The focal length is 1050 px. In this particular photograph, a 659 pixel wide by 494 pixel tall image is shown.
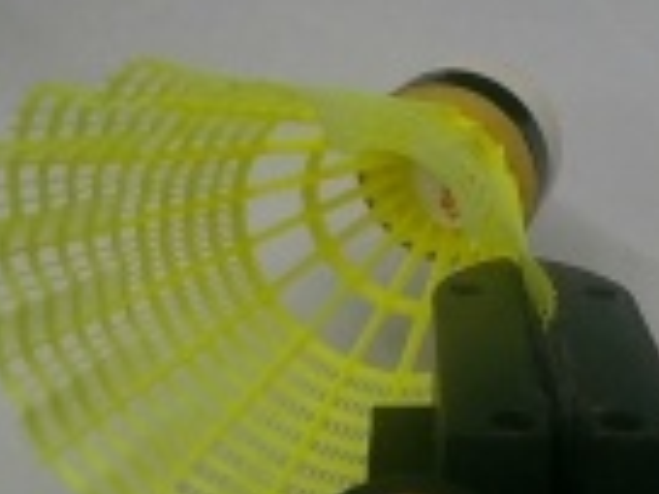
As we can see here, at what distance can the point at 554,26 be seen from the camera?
22.3cm

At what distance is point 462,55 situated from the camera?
220 mm

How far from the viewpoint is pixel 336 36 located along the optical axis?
0.232m

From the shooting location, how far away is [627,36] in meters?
0.218

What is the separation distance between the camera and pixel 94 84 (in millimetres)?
232

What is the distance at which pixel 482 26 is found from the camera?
0.226 metres

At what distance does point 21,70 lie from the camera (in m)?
0.240

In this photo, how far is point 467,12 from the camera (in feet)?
0.758

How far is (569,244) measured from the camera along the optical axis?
7.02 inches
